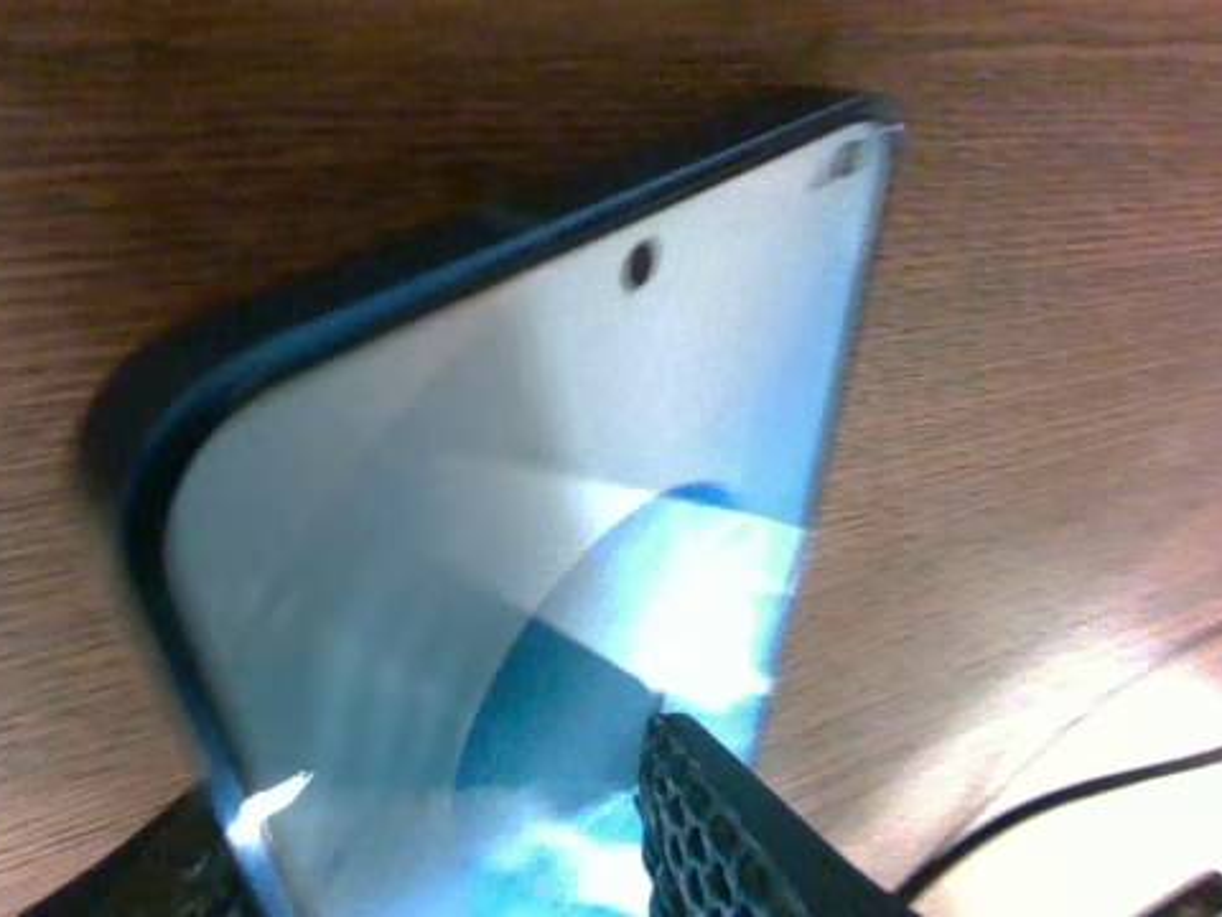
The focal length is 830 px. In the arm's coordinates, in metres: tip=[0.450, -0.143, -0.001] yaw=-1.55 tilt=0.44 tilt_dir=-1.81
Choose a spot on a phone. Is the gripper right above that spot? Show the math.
Phone: at (454, 467)
Where the gripper would land: (490, 753)
Gap right in the picture ≈ -0.003 m
Gap up in the picture ≈ 0.041 m
Picture right, in the arm's axes = (cos(yaw), sin(yaw)) = (cos(-1.55), sin(-1.55)) = (0.021, -1.000)
Picture up, in the arm's axes = (-sin(yaw), cos(yaw)) = (1.000, 0.021)
Move = gap right · picture right + gap up · picture up = -0.003 · (0.021, -1.000) + 0.041 · (1.000, 0.021) = (0.041, 0.004) m
Target = tip + move = (0.450, -0.143) + (0.041, 0.004) = (0.491, -0.139) m
Distance to move = √(0.041² + 0.004²) = 0.041 m
Lined up (within 0.02 m)? 0.041 ≥ 0.02, so no
